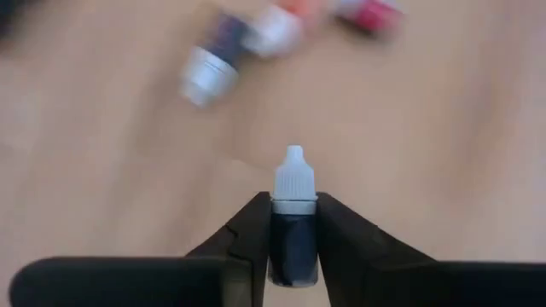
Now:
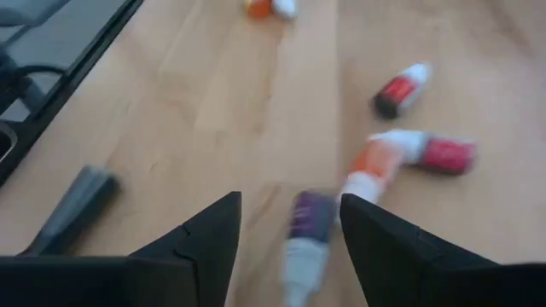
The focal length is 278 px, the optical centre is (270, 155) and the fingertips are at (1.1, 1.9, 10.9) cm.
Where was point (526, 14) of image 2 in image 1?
out of view
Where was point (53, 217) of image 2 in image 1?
out of view
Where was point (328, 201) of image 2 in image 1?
[244, 28]
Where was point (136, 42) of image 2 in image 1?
out of view
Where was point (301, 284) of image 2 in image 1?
[203, 88]
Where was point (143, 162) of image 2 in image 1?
out of view
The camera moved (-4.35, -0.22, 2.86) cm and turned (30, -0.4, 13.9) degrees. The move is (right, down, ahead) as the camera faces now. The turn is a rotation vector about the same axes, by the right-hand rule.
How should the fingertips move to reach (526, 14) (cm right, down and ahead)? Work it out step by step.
Match in image 1: out of view, so can't triangulate
Depth ≈ 22.7 cm
Right of the camera ≈ 21.1 cm
Down from the camera ≈ -11.6 cm
Offset = (right, down, depth) - fingertips = (21.1, -11.6, 22.7) - (1.1, 1.9, 10.9) = (20.0, -13.5, 11.8) cm
Between the fingers? no
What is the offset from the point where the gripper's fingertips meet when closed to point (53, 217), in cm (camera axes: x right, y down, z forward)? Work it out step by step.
Match in image 1: out of view, so can't triangulate
Depth ≈ 12.9 cm
Right of the camera = (x - centre x) × depth / focal length = (53 - 270) × 12.9 / 278 = -10.1 cm
Down from the camera = (y - centre y) × depth / focal length = (217 - 155) × 12.9 / 278 = 2.9 cm
Offset = (right, down, depth) - fingertips = (-10.1, 2.9, 12.9) - (1.1, 1.9, 10.9) = (-11.2, 1.0, 2.0) cm
Between the fingers? no
